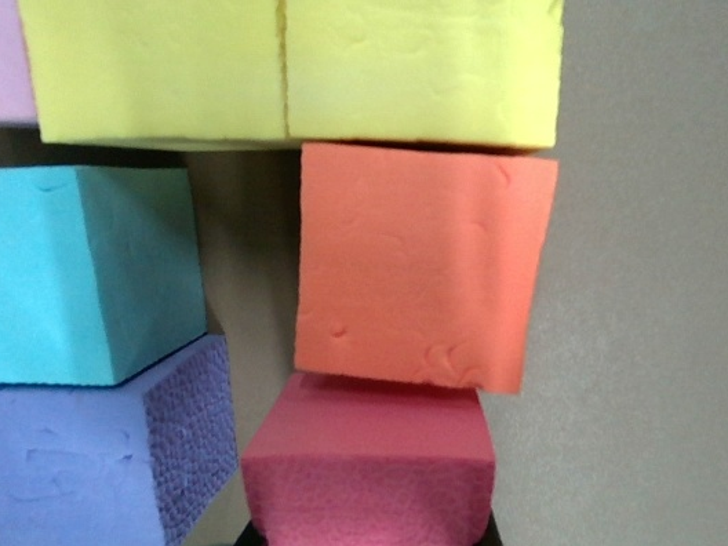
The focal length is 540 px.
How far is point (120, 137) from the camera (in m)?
0.129
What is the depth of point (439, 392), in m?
0.151
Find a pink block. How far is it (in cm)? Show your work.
Location: (368, 474)
Edge pixels: (253, 517), (487, 517)
Apparent size = 487 - 253 = 234 px
Physical size ≈ 5.5 cm
Depth = focal length · physical size / apparent size = 540 · 5.5 / 234 = 12.7 cm
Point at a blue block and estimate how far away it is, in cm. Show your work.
Location: (83, 276)
Edge pixels: (86, 167), (86, 383)
Apparent size = 383 - 167 = 216 px
Physical size ≈ 5.9 cm
Depth = focal length · physical size / apparent size = 540 · 5.9 / 216 = 14.8 cm
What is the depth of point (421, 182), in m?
0.127
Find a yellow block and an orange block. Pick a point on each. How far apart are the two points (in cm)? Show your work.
Yellow block: at (184, 75), depth ≈ 12.3 cm
Orange block: at (421, 254), depth ≈ 13.2 cm
Difference across the image ≈ 6.8 cm
Depth difference = 13.2 - 12.3 = 0.9 cm
Distance = √(difference across the image² + depth difference²) = √(6.8² + 0.9²) = 6.9 cm
